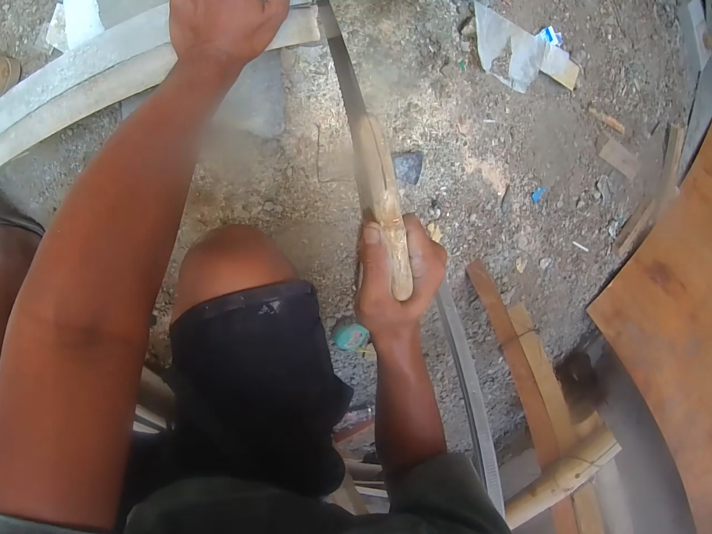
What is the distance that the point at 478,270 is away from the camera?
0.702 metres

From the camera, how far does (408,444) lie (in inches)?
13.74

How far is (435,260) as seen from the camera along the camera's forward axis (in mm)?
264

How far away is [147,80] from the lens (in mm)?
259

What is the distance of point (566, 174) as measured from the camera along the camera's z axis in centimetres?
69.4

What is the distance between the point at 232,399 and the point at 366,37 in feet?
1.629

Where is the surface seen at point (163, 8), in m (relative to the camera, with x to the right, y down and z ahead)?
(-0.166, -0.246, 0.218)

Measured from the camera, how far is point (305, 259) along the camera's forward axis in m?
0.581

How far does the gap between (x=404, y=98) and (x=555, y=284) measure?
72.3 centimetres

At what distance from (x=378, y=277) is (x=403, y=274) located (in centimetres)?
2.1

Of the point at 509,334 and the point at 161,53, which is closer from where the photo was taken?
the point at 161,53

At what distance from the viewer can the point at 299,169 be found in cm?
49.6

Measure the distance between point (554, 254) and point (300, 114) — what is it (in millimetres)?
738

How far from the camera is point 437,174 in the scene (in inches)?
22.73

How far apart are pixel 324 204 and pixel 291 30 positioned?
295 millimetres

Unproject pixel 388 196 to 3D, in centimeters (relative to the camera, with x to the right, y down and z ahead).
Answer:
(2.4, -5.0, 24.5)

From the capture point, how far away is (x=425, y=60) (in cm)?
46.1

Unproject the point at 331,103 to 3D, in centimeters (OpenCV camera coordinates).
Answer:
(-2.8, -23.0, 45.1)

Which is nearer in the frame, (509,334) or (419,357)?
(419,357)

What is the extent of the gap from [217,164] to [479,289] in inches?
21.39
